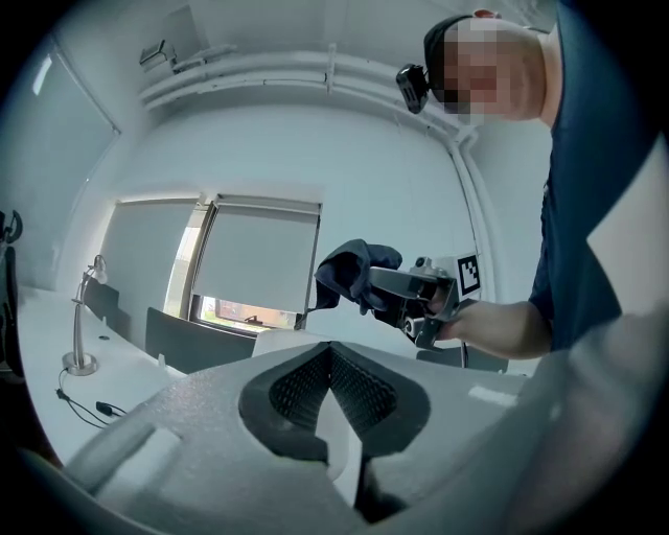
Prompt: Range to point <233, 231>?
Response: ~34.9 inches

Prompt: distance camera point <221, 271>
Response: ~32.5 inches

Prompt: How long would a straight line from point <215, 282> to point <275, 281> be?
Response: ~14.8 inches

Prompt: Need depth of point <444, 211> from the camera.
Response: ~35.8 inches

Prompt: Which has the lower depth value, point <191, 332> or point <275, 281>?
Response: point <191, 332>

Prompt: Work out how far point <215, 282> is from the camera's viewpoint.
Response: ~31.8 inches

